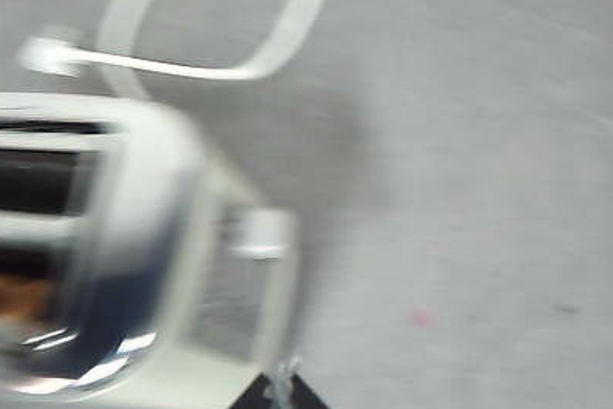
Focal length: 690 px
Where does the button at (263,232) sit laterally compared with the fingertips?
1.3 centimetres left

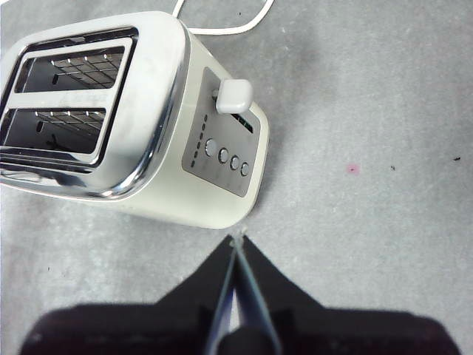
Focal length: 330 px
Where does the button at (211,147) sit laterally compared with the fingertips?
2.5 centimetres left

